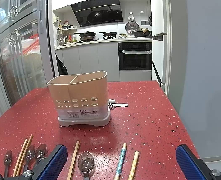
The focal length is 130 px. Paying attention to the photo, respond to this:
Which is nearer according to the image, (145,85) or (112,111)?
(112,111)

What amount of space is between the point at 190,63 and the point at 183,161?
0.495 m

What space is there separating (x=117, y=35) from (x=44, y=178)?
234.6 centimetres

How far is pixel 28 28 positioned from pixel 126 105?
2.590ft

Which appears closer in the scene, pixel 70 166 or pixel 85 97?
pixel 70 166

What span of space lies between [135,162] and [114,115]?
183 millimetres

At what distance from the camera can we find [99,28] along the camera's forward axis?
236.8 cm

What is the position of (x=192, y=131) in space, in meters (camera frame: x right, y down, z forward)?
(0.446, 0.209, 0.569)

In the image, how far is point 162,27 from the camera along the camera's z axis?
1.961ft

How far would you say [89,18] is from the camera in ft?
7.526

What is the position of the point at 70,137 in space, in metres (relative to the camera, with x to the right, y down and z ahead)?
(-0.105, 0.118, 0.302)

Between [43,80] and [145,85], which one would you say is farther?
[43,80]

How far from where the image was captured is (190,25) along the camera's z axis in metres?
0.398

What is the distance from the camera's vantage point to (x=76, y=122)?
0.338m

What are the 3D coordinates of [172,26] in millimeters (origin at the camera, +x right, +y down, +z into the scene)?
(234, -260, 421)

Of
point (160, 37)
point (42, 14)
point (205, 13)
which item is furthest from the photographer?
point (160, 37)

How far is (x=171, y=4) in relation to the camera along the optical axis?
38.5 centimetres

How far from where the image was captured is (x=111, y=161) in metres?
0.226

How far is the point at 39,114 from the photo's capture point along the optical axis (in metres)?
0.432

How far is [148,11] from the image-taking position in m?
2.034

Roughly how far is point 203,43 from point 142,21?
2061mm

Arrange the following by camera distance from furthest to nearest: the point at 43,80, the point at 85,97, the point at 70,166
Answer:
the point at 43,80 > the point at 85,97 > the point at 70,166

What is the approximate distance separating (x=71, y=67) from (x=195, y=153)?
234.2 cm
